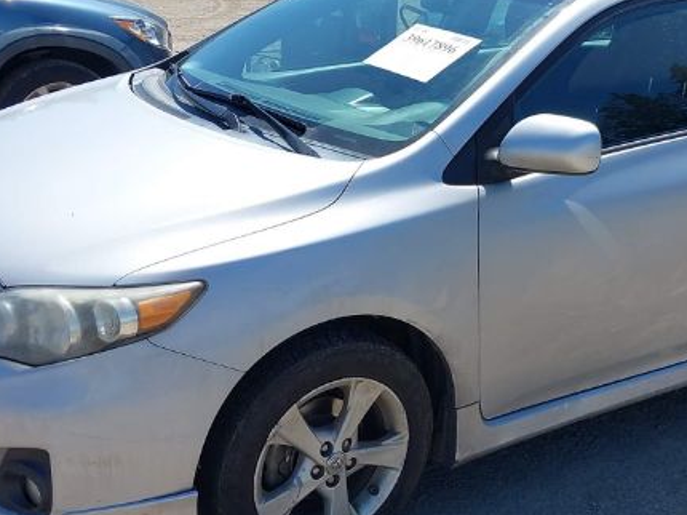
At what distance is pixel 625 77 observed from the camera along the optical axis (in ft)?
12.3

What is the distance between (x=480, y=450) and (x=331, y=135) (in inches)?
42.1

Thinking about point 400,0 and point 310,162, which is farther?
point 400,0

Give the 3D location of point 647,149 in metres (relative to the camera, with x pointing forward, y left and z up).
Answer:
(3.71, -1.00, 0.36)

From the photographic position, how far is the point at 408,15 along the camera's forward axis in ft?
13.1

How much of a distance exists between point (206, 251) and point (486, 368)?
97 centimetres

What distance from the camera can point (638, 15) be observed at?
377 centimetres

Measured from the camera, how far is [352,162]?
3.30 metres

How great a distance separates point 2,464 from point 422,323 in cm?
117

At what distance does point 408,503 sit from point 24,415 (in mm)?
1286

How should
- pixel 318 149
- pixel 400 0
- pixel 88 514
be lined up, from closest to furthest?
pixel 88 514 < pixel 318 149 < pixel 400 0

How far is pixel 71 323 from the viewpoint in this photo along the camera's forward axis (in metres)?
2.83

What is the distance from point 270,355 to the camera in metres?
3.02

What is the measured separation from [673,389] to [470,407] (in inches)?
37.6

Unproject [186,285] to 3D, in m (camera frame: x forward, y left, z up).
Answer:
(2.88, 0.39, -0.07)

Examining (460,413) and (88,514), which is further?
(460,413)

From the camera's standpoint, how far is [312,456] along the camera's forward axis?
10.4ft

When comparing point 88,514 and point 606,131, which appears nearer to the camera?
point 88,514

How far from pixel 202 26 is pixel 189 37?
4.66 feet

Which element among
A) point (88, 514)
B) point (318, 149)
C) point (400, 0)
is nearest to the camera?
point (88, 514)

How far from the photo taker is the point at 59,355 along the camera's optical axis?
2818 mm

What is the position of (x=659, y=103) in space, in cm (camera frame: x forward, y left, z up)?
(381, -107, 52)

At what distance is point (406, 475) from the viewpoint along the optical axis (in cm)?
339
